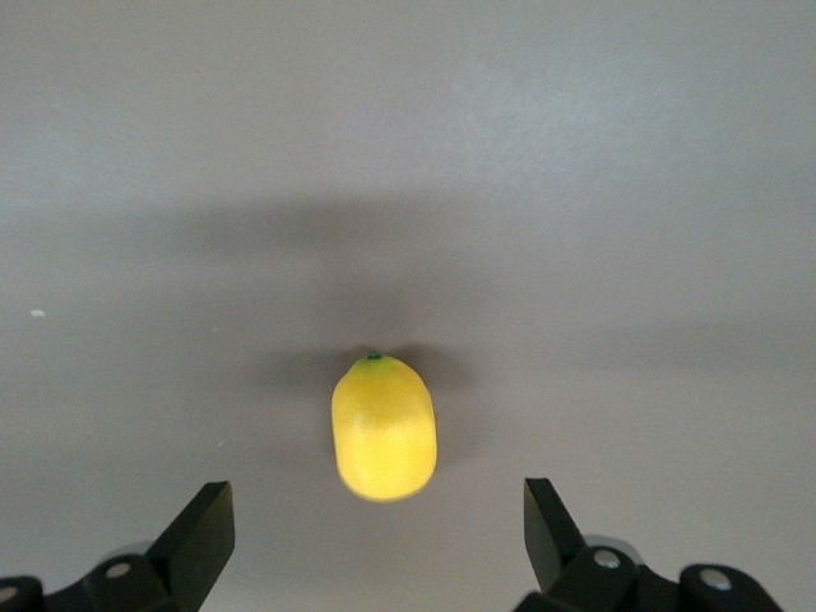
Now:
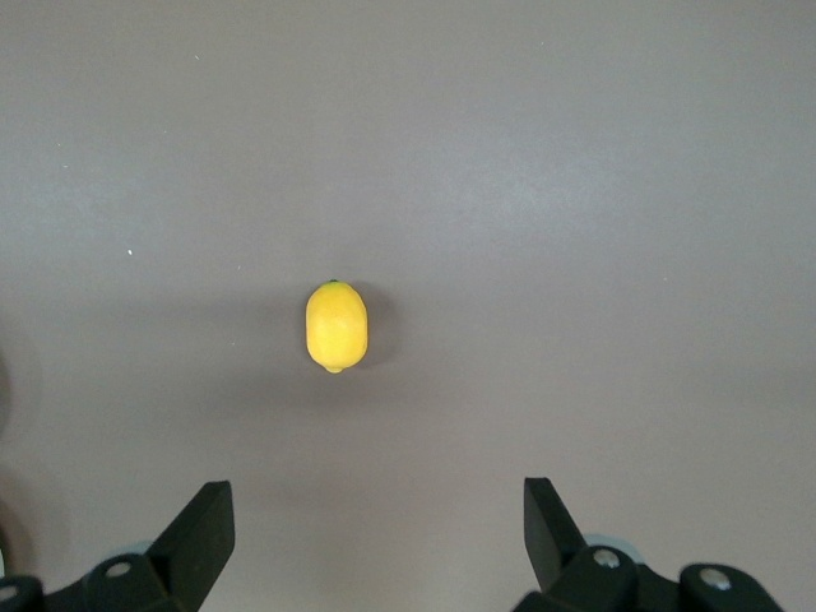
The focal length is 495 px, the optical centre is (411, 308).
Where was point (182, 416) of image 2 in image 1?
hidden
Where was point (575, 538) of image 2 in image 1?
on the gripper
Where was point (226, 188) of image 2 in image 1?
[175, 198]
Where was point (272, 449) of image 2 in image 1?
[294, 583]
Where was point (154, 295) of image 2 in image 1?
[86, 376]
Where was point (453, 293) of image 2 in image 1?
[570, 354]
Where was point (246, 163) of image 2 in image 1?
[205, 153]
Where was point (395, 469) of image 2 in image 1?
[479, 605]
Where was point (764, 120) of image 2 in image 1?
out of view
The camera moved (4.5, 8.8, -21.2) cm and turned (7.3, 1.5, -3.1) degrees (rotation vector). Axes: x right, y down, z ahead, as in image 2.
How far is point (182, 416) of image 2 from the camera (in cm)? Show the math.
Same point in image 1: hidden, so can't triangulate
Depth ≈ 54.3 cm
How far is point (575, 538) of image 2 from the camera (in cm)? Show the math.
Same point in image 1: it moves with the camera, so can't triangulate
Depth ≈ 11.5 cm
